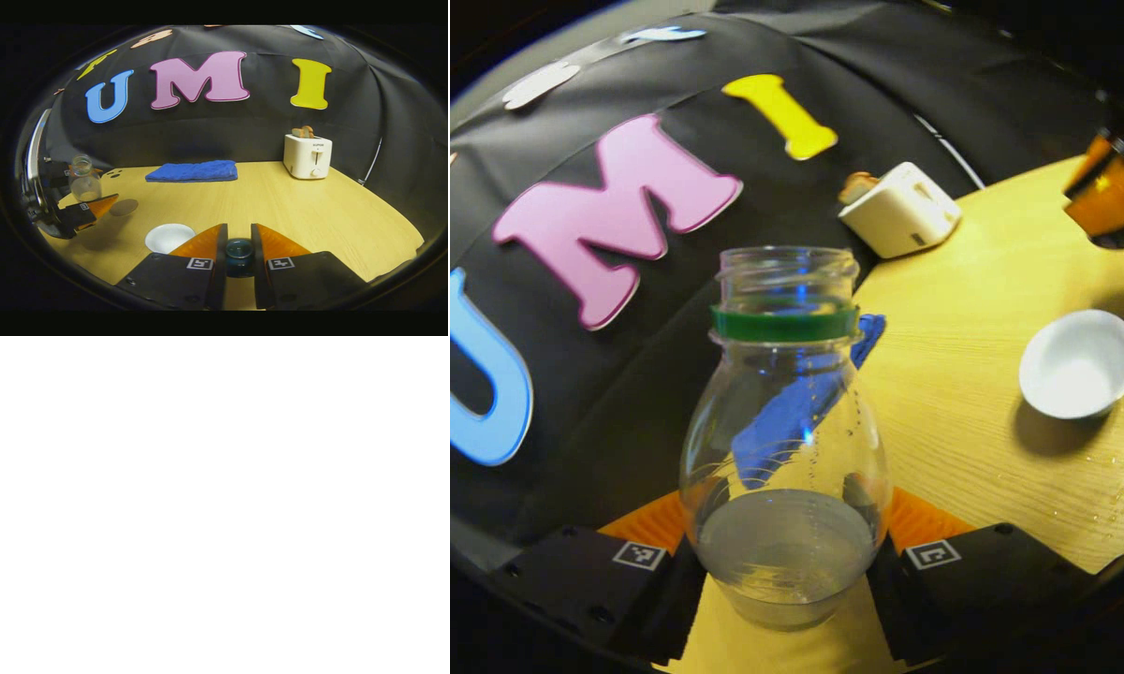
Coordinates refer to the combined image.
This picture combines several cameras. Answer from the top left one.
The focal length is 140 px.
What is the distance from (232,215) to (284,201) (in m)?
0.134

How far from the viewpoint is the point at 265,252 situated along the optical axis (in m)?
0.078

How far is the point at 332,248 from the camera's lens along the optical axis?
5.50 inches

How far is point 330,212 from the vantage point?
0.236 metres

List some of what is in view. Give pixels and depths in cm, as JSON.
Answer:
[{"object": "round coaster", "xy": [124, 207], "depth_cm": 31.2}, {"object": "white toaster", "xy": [307, 156], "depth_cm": 37.0}, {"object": "folded blue towel", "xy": [193, 170], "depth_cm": 51.3}, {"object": "pale wooden table", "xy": [312, 210], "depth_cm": 25.9}, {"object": "dark teacup lid", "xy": [239, 249], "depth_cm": 9.9}]

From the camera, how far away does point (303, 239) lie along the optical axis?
18.4cm

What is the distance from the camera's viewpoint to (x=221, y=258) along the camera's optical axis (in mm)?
75

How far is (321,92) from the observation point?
37.6 centimetres

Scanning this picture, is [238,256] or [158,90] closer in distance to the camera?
[238,256]

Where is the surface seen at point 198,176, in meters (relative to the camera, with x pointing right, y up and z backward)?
(-0.083, -0.033, -0.465)

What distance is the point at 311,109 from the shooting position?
435mm

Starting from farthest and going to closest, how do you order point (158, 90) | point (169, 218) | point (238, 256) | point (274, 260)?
point (158, 90), point (169, 218), point (238, 256), point (274, 260)

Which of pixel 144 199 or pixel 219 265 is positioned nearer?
pixel 219 265

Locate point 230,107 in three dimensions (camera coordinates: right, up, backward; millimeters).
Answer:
(19, 251, -465)

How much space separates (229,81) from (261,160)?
39.0 cm

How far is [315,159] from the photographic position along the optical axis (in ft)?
1.200

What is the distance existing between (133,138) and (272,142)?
0.632m

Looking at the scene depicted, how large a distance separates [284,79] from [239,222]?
21.58 inches
